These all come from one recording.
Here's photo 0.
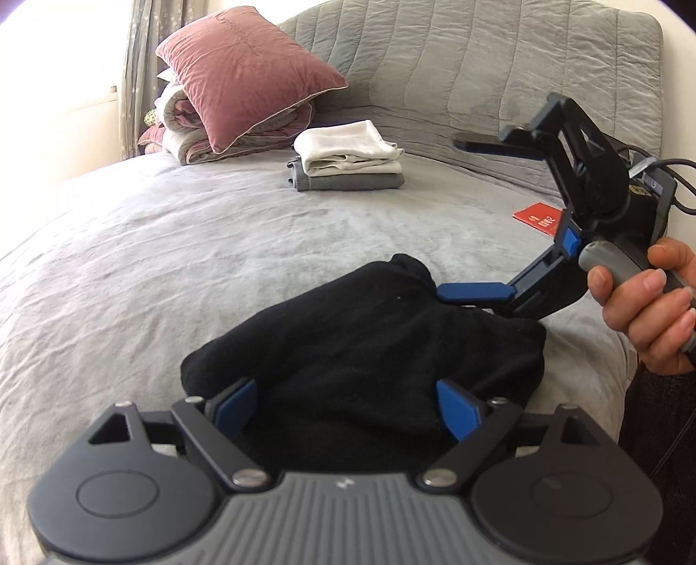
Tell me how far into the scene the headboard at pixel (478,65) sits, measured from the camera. About 61.2 centimeters.
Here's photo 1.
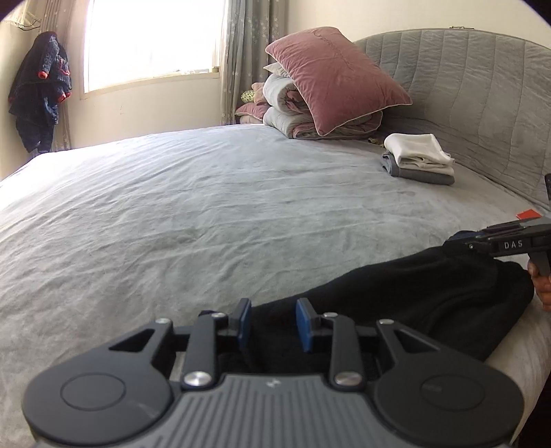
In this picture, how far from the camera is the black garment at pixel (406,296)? About 20.0 centimeters.
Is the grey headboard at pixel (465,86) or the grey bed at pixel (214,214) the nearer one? The grey bed.
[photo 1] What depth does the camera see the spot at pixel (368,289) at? About 20.0 centimeters.
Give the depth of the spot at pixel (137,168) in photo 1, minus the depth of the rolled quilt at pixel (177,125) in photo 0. -18.2 centimeters.
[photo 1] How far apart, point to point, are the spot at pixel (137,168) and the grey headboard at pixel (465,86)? About 120.2 centimeters.
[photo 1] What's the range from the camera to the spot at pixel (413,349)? About 7.8 centimeters.
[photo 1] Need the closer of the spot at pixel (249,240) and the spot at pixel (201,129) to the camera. The spot at pixel (249,240).
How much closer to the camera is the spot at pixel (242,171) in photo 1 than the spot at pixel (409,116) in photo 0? 22.6 centimeters.
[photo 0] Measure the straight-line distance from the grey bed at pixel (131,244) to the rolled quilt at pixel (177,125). About 70.9 centimeters.
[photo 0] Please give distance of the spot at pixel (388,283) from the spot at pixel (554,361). About 13.5 centimeters.
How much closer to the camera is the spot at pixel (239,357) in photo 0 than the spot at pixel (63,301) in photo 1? 3.8 centimeters.
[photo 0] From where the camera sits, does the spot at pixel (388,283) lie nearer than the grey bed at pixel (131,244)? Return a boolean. True
